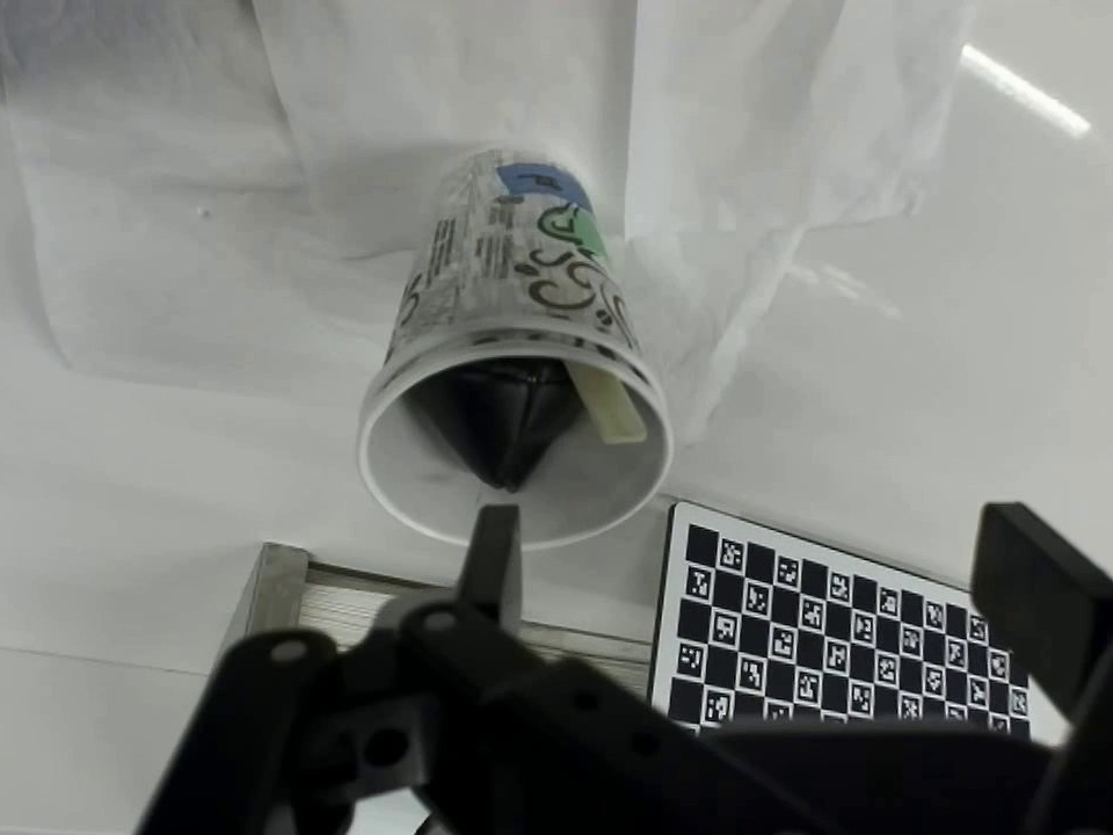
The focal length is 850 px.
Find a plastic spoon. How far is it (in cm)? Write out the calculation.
Position in the image: (609, 405)
Edges: (586, 365), (629, 443)
Apparent span = √((629 − 586)² + (443 − 365)²) = 89 px
Real span ≈ 2.4 cm
Distance from the camera = focal length × real span ÷ apparent span = 850 × 2.4 ÷ 89 = 22.9 cm
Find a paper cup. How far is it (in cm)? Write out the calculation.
Position in the image: (513, 304)
Edges: (396, 315), (667, 415)
Apparent span = √((667 − 396)² + (415 − 315)²) = 289 px
Real span ≈ 8.4 cm
Distance from the camera = focal length × real span ÷ apparent span = 850 × 8.4 ÷ 289 = 24.7 cm
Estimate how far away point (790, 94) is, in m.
0.299
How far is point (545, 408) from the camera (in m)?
0.257
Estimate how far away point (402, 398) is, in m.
0.247
